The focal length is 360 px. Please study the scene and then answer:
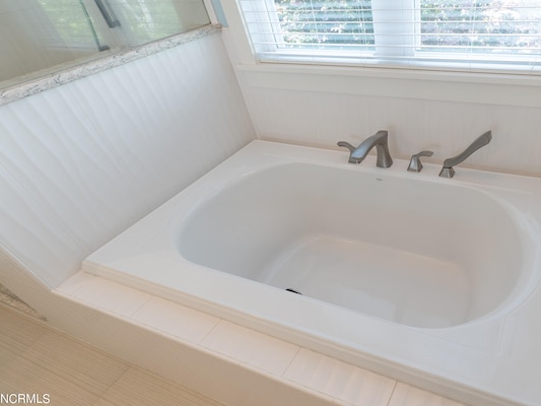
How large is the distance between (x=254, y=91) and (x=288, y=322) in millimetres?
1066

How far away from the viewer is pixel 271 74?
4.83 feet

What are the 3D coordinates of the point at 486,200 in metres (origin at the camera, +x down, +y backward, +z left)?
(-0.01, -1.14, -0.69)

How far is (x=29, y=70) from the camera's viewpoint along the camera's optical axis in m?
1.17

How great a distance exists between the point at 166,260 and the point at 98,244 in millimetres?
322

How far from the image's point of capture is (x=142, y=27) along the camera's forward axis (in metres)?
1.39

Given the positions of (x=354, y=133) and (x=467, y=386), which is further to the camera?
(x=354, y=133)

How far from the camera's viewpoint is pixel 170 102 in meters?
1.43

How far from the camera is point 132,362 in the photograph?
4.74ft

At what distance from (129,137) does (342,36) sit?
84cm

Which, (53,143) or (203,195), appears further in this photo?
(203,195)

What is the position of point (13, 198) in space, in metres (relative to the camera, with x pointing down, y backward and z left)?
(-0.01, -1.10, 0.75)

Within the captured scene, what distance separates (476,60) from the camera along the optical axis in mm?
1071

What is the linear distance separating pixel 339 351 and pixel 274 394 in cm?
21

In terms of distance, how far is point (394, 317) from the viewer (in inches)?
49.6

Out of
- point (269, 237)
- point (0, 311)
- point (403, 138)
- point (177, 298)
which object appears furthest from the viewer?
point (0, 311)

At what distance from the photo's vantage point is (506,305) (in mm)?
828

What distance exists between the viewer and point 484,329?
30.6 inches

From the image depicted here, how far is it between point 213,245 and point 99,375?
26.6 inches

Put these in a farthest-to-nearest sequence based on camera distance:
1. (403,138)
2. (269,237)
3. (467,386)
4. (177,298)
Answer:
1. (269,237)
2. (403,138)
3. (177,298)
4. (467,386)

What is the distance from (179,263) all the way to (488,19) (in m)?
1.15

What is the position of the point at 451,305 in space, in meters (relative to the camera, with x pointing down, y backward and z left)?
(0.35, -1.23, -0.62)

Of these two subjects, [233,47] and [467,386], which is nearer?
[467,386]
